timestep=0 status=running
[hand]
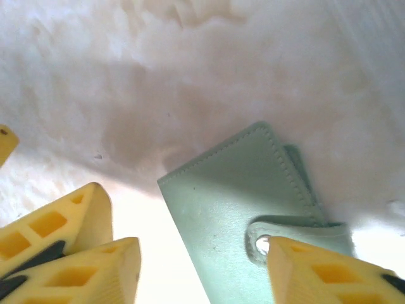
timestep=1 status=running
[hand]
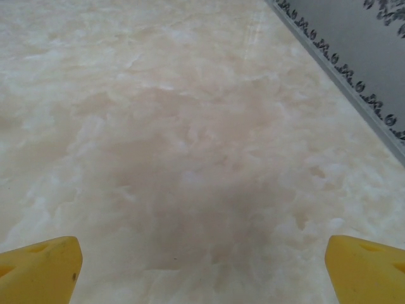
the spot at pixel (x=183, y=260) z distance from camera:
6.7 in.
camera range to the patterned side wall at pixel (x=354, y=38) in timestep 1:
12.7 in.
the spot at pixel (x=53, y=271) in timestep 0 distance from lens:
2.6 in.
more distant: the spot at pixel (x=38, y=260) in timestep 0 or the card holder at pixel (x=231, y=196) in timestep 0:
The card holder at pixel (x=231, y=196) in timestep 0.
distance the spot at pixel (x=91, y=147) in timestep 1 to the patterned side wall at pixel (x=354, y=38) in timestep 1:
13.6 in.
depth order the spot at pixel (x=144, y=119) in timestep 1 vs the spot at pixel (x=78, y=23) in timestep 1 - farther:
The spot at pixel (x=78, y=23) in timestep 1.
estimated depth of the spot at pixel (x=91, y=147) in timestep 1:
8.4 in.
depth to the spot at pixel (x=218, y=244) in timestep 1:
7.0 in.
